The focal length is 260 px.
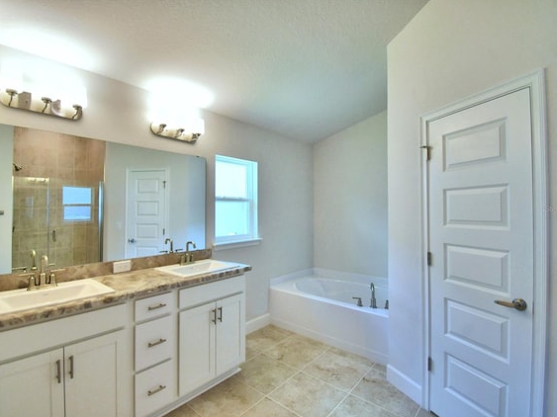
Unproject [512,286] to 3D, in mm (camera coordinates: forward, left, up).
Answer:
(1439, -1205, -402)

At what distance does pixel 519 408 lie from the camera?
141 centimetres

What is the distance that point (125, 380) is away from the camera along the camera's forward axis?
58.5 inches

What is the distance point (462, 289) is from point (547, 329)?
0.41 metres

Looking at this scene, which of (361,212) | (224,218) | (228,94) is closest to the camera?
(228,94)

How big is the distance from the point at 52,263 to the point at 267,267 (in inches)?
84.6

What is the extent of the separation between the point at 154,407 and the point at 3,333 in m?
0.97

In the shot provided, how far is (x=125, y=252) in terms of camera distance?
201 cm

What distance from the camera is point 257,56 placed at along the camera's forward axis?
6.80 ft

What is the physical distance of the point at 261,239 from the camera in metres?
3.20

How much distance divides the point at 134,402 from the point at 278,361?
130 centimetres

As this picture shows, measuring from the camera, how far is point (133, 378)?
1529 mm

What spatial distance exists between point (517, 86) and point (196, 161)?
7.62 ft

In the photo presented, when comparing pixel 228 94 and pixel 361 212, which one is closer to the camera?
pixel 228 94

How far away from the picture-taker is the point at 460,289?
5.55ft

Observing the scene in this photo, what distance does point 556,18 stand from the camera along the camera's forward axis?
1288mm

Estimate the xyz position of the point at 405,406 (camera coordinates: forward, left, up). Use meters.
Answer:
(1.91, -0.88, -1.39)

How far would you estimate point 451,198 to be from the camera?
1743 millimetres

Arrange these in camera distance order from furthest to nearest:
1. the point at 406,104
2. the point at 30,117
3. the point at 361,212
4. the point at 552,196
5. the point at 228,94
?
the point at 361,212, the point at 228,94, the point at 406,104, the point at 30,117, the point at 552,196

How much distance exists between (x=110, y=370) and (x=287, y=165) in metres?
2.86

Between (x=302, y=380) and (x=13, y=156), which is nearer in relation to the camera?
(x=13, y=156)

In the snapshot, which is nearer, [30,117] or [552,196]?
[552,196]

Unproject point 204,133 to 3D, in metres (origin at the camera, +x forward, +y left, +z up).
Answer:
(2.63, 0.76, 0.75)
